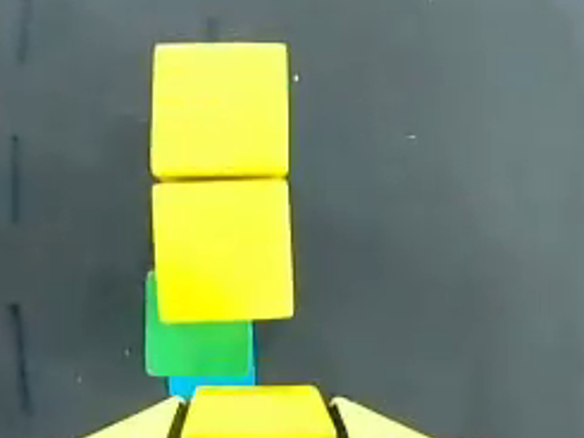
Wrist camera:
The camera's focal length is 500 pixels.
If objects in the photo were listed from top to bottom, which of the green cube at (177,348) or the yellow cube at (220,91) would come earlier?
the yellow cube
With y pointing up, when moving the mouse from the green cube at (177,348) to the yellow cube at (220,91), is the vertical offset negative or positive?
positive
